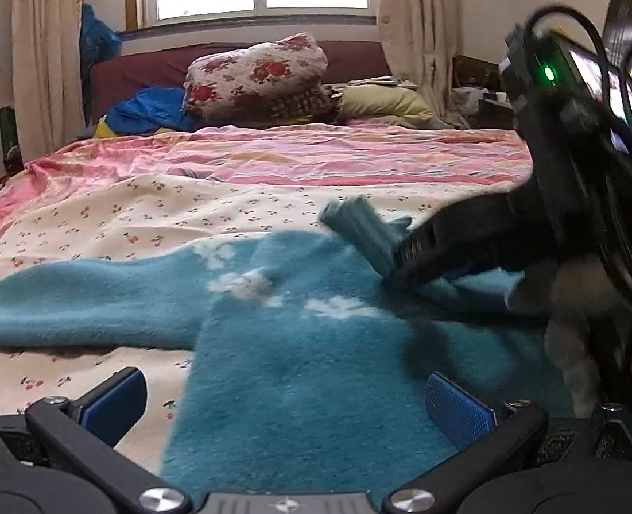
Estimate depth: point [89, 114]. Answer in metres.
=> 2.027 metres.
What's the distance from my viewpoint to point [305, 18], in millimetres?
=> 2136 millimetres.
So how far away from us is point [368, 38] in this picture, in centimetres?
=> 213.1 centimetres.
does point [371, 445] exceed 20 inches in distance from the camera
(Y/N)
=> N.
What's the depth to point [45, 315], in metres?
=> 0.287 metres.
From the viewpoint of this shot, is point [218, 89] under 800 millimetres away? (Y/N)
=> N.
